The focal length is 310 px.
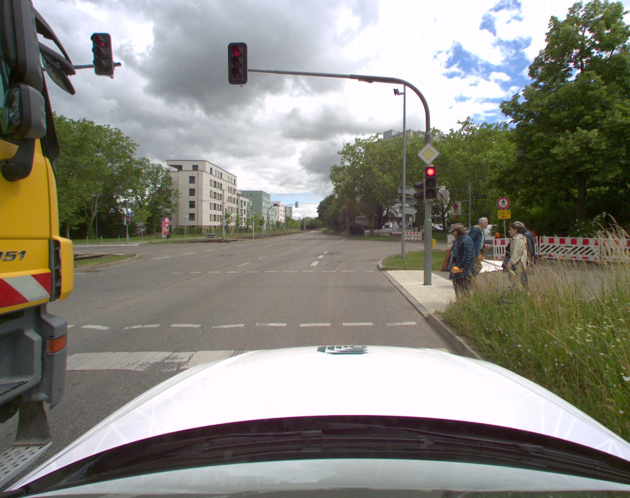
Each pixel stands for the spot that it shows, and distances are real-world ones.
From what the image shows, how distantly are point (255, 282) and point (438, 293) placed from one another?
5097mm

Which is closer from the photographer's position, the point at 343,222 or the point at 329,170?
the point at 329,170

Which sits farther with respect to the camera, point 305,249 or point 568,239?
point 305,249

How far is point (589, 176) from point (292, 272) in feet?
49.2

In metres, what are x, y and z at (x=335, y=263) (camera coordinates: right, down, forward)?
(0.91, 0.62, 13.35)

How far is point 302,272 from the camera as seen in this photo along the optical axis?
433 inches

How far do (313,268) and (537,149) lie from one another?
1165cm

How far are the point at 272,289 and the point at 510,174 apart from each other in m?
13.8

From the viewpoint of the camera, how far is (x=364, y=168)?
133 feet

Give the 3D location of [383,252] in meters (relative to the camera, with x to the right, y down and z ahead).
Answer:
(4.40, 0.19, 19.21)

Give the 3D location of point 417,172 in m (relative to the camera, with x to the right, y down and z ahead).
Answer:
(13.68, -9.99, 39.01)

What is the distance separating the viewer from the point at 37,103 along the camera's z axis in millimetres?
1450

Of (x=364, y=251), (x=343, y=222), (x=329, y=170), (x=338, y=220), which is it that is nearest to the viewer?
(x=364, y=251)

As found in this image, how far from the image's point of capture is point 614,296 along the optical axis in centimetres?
326

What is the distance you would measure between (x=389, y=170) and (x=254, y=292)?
1574 inches

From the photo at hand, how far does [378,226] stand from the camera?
54.7 metres

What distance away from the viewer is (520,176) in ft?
46.6

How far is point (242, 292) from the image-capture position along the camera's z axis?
778cm

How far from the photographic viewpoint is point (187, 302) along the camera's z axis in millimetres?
6927

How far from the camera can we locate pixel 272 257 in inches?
673

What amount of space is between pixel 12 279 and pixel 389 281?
8.00 metres

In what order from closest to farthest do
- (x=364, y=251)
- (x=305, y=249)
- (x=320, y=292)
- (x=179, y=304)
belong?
1. (x=179, y=304)
2. (x=320, y=292)
3. (x=364, y=251)
4. (x=305, y=249)
